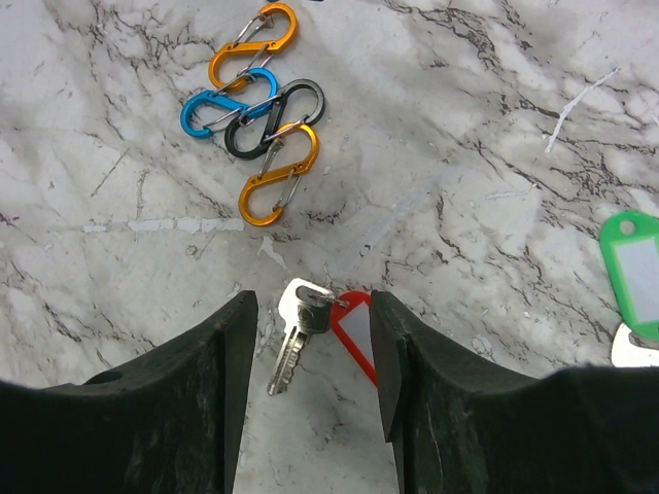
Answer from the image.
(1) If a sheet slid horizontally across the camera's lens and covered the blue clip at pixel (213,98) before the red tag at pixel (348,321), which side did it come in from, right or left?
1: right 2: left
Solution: 2
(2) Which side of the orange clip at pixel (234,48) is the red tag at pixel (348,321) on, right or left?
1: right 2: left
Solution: 1
